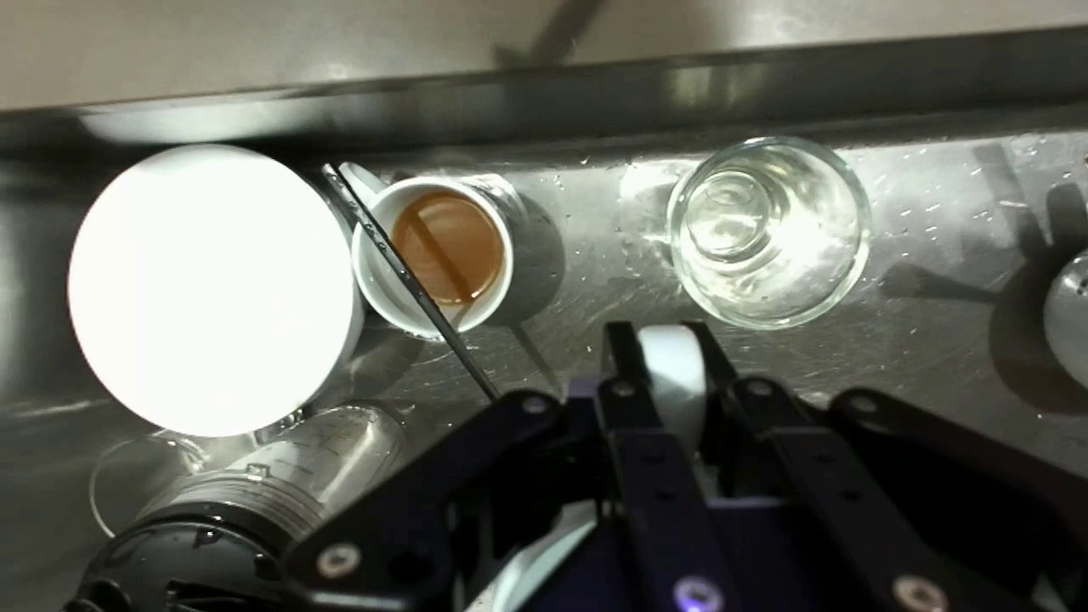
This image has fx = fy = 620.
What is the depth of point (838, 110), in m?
0.342
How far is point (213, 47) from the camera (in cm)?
21.0
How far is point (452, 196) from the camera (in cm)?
36.1
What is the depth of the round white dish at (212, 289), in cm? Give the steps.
Actual size ≈ 16.3 cm
Edge pixels: (70, 316), (352, 266)
Size in pixels = √((352 - 70)² + (316 - 266)²) = 286 px
Distance from the camera = focal length × actual size / size in pixels = 620 × 16.3 / 286 = 35.3 cm
